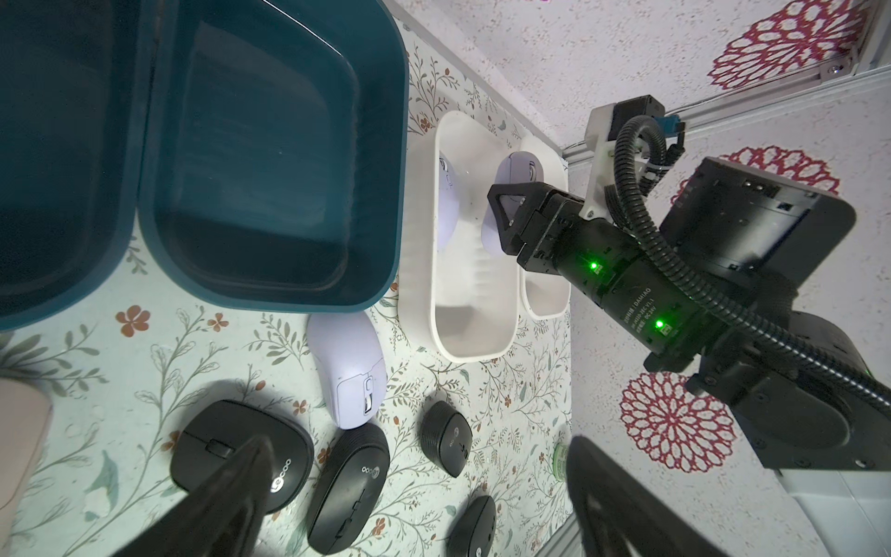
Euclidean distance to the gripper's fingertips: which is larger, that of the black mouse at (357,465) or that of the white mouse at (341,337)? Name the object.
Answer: the black mouse
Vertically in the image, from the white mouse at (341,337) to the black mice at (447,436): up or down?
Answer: down
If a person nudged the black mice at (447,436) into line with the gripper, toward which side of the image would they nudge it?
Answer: left
